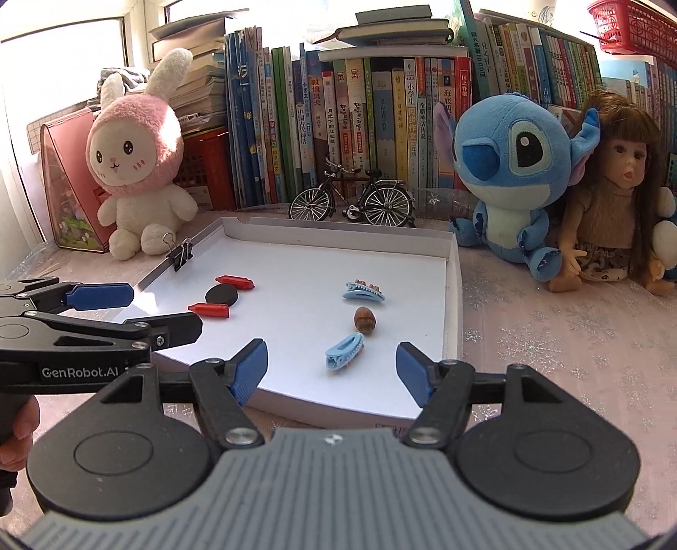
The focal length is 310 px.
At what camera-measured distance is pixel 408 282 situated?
1.007 feet

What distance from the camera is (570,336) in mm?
226

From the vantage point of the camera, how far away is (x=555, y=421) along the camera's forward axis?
0.052m

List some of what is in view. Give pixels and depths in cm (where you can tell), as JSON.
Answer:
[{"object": "doll", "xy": [609, 211]}, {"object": "acorn", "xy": [364, 319], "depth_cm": 25.0}]

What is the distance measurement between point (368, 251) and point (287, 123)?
0.782ft

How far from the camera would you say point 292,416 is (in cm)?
18.7

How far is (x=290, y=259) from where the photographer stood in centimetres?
35.8

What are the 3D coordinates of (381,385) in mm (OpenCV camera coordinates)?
(34, 83, 213)

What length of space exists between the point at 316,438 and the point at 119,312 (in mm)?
292

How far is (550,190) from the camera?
247mm

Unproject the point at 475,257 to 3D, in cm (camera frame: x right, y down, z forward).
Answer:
(16.5, -1.4, 34.5)

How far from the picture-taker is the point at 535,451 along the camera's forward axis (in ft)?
0.147

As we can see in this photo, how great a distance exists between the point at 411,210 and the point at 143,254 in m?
0.390

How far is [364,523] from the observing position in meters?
0.035

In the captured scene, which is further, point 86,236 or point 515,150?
point 86,236

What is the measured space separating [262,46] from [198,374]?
0.452 meters

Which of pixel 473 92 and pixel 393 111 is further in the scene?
pixel 393 111

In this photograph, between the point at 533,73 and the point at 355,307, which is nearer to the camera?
the point at 355,307
